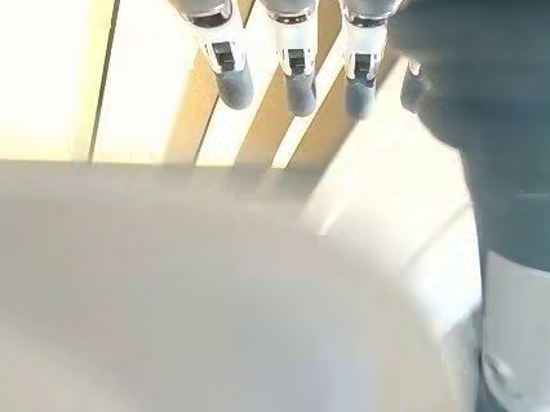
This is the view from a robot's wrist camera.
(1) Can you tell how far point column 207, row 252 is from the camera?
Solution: 18.4 centimeters
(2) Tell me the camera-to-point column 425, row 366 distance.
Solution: 16.8 centimeters
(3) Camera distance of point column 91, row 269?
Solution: 17.1 centimeters
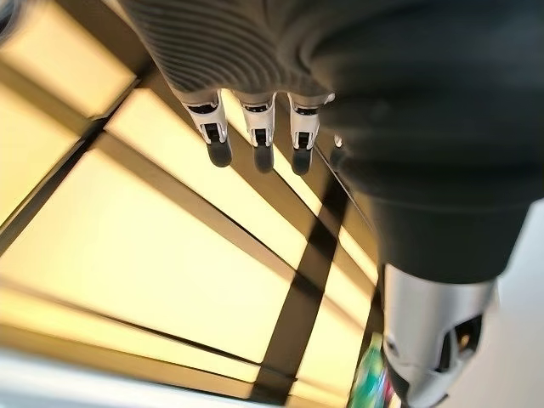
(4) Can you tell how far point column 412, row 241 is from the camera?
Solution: 7.9 centimeters
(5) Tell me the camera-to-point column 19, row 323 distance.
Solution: 25.5 centimeters
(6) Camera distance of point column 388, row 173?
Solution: 6.9 centimeters
